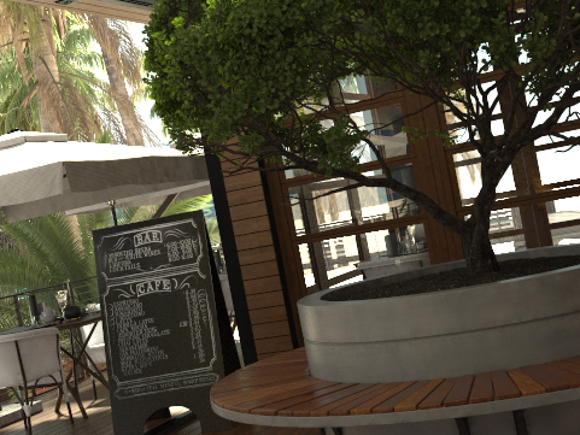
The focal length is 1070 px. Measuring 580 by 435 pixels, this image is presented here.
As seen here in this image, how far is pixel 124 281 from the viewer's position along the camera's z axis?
6.98 metres

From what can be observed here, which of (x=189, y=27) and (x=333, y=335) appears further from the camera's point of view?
(x=333, y=335)

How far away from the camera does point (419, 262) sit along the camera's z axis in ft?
26.1

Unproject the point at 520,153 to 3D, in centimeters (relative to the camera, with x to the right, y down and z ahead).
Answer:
(160, -44, 762)

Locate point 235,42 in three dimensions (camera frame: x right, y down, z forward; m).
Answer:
(-0.19, -0.61, 3.74)

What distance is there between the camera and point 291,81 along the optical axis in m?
3.68

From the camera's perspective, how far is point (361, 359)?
4.37 meters

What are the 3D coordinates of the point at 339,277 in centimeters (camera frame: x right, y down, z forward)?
(37, 46, 819)

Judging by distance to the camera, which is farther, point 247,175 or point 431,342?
point 247,175

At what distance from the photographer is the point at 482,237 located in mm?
4584

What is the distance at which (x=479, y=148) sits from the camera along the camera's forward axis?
4007 mm

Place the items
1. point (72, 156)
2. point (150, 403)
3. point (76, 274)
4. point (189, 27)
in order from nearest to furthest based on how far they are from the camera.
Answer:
point (189, 27)
point (150, 403)
point (72, 156)
point (76, 274)

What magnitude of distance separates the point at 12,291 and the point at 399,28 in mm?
11408

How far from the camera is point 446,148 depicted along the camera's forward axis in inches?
307

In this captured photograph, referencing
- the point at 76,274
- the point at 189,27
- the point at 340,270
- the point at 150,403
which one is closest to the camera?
the point at 189,27

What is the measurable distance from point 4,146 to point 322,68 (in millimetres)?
3395

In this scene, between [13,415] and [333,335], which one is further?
[13,415]

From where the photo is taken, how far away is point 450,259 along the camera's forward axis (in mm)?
7858

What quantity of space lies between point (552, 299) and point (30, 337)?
4.52 m

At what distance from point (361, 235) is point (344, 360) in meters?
3.69

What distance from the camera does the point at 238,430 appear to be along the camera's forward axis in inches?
258

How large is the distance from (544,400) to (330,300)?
1.61 metres

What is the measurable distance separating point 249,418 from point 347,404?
18.4 inches
